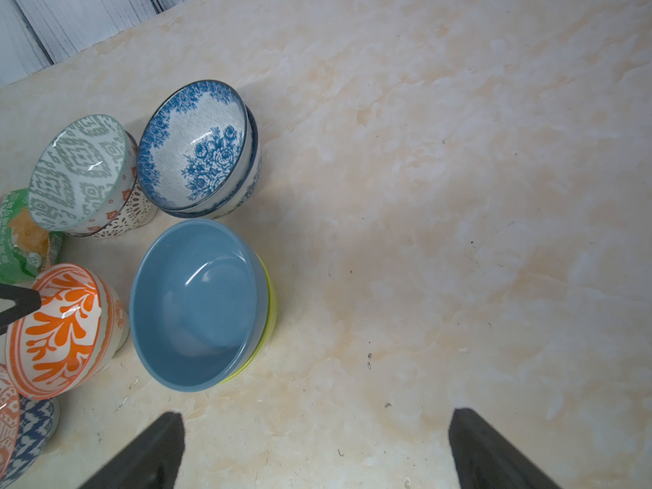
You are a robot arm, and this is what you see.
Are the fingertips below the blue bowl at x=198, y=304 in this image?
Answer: yes
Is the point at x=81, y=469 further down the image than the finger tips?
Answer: yes
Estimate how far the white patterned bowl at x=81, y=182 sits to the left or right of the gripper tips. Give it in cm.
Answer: 24.9 cm left
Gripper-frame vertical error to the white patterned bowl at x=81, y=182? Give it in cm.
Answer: 2.1 cm up
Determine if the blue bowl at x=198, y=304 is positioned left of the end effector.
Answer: yes
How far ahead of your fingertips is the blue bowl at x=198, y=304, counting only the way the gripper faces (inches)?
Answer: about 5.3 in
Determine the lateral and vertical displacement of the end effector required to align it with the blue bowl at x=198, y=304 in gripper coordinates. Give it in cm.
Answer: 10.3 cm left, 5.9 cm down
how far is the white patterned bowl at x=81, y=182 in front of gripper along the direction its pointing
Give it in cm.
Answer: about 22.8 cm
